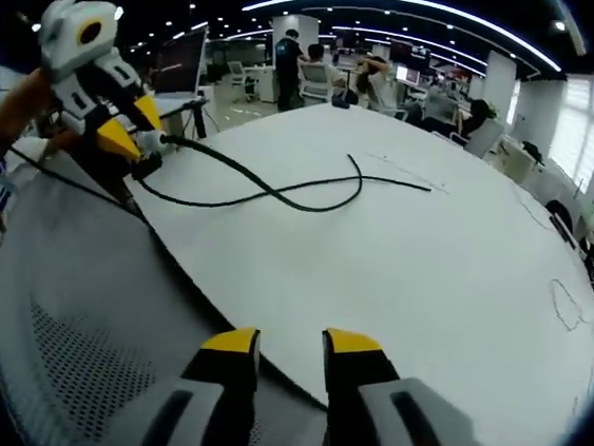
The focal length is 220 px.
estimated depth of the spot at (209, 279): 11.4in
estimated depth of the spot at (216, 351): 3.1in
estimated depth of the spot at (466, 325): 9.5in
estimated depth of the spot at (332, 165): 21.5in
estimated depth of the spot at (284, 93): 129.3in
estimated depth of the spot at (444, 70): 144.9in
